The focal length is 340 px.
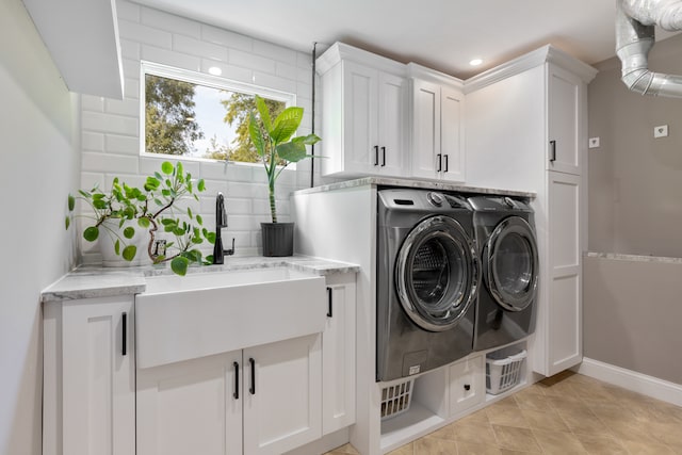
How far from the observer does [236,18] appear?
6.95ft

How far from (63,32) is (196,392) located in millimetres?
1316

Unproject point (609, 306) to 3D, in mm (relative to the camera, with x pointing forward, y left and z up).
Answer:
(2494, -1985, -584)

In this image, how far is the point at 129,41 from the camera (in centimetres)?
195

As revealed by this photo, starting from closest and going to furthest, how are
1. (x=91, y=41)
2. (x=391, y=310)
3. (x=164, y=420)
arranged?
(x=91, y=41) → (x=164, y=420) → (x=391, y=310)

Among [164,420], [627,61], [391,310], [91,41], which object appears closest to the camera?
[91,41]

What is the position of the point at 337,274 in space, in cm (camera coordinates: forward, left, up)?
(167, 2, -23)

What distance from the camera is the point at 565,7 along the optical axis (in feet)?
6.64

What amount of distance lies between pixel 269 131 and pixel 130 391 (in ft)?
5.00

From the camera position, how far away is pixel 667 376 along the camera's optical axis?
87.4 inches

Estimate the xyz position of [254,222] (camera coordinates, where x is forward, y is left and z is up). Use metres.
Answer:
(2.34, 0.60, 0.04)

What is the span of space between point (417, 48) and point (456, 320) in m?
1.97

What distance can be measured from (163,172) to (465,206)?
1697 millimetres

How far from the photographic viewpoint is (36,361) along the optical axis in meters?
1.05

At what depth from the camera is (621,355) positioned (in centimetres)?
243

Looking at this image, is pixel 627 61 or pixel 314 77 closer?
pixel 627 61

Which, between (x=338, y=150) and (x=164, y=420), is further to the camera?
(x=338, y=150)

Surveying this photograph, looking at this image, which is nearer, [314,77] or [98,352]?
[98,352]

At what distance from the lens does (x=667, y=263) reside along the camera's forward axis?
7.31 feet

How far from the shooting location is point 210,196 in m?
2.18

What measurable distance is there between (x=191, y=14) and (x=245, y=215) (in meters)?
1.28

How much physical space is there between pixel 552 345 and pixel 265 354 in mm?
2028

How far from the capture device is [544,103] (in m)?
2.35
